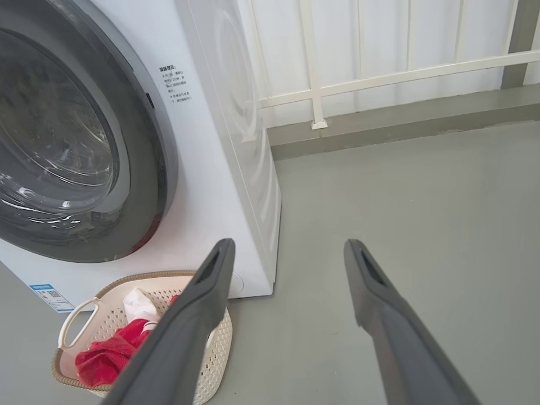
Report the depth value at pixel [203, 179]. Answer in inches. 17.8in
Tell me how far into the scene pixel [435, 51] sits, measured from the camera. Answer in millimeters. 1059mm
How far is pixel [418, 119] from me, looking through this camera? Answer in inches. 41.8in
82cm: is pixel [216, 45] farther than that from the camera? no
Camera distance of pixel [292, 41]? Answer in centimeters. 107.0cm
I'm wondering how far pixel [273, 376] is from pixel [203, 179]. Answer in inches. 14.2in
